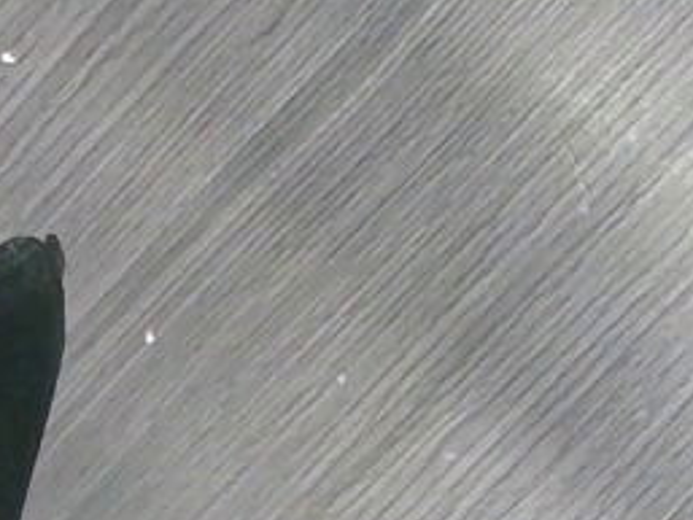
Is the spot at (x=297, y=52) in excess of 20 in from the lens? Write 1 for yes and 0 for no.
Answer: 0
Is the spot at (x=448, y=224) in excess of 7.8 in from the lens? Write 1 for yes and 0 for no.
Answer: 1
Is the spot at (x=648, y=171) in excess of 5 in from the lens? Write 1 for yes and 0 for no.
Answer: 1
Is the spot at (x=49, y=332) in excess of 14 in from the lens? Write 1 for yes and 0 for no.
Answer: 0
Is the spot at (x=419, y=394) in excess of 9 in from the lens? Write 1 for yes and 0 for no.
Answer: 1
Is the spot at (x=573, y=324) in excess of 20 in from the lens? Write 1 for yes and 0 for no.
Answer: 0
